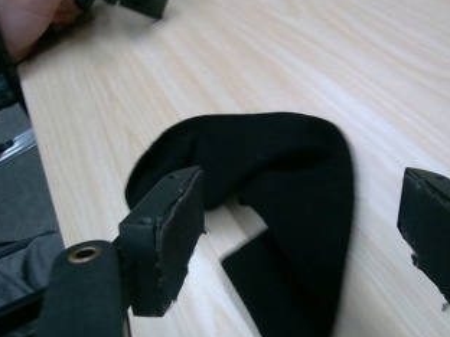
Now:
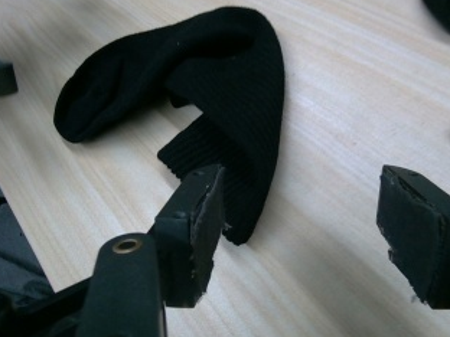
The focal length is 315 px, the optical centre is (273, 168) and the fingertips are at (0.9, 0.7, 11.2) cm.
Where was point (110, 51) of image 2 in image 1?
[187, 126]
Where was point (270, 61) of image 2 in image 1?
[341, 174]
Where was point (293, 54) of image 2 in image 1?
[365, 177]
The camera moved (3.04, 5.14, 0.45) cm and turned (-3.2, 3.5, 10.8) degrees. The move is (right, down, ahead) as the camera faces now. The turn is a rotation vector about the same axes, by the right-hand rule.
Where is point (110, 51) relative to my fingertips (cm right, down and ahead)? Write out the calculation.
In image 1: (187, 126)
Lens distortion: small
Without the rotation = (187, 126) rotated by (3.2, -3.5, -10.8) degrees = (157, 126)
Parallax in y = 126 - 51 = 75 px
Pixels from centre = 126 - 168 = -42 px
Depth = (focal length · move down - pixels from centre · move ahead) / parallax = (315 · 5.14 - (-42) · 0.45) / 75 = (1619.1 - (-18.9)) / 75 = 1638 / 75 = 21.8 cm
Right of the camera ≈ -11.4 cm
Down from the camera ≈ -8.2 cm
From the fingertips = (right, down, depth) - fingertips = (-11.4, -8.2, 21.8) - (0.9, 0.7, 11.2) = (-12.3, -8.9, 10.6) cm
Between the fingers? no
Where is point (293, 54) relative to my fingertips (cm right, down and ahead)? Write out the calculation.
In image 1: (365, 177)
Lens distortion: small
Without the rotation = (365, 177) rotated by (3.2, -3.5, -10.8) degrees = (343, 144)
Parallax in y = 144 - 54 = 90 px
Pixels from centre = 144 - 168 = -24 px
Depth = (focal length · move down - pixels from centre · move ahead) / parallax = (315 · 5.14 - (-24) · 0.45) / 90 = (1619.1 - (-10.8)) / 90 = 1629.9 / 90 = 18.1 cm
Right of the camera = (x - centre x) · depth / focal length = (293 - 273) · 18.1 / 315 = 1.1 cm
Down from the camera = (y - centre y) · depth / focal length = (54 - 168) · 18.1 / 315 = -6.6 cm
From the fingertips = (right, down, depth) - fingertips = (1.1, -6.6, 18.1) - (0.9, 0.7, 11.2) = (0.2, -7.3, 6.9) cm
Between the fingers? no
